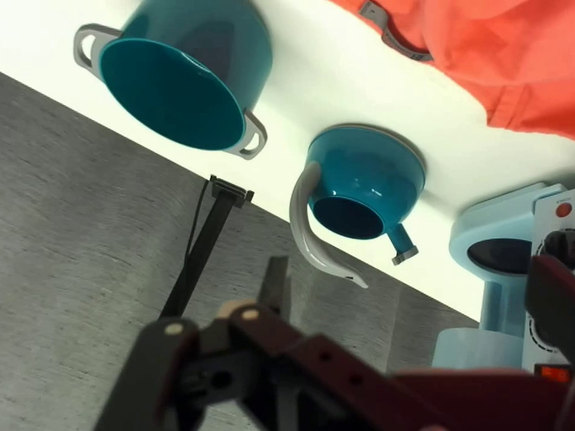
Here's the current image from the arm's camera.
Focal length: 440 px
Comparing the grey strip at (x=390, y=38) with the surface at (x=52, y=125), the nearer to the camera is the grey strip at (x=390, y=38).
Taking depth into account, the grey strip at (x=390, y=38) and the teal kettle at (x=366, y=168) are 124 millimetres apart.
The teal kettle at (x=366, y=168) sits 401 millimetres from the camera.
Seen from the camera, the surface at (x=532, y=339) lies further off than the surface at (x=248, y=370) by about 206 millimetres.
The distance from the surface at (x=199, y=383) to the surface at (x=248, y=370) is 13 millimetres.
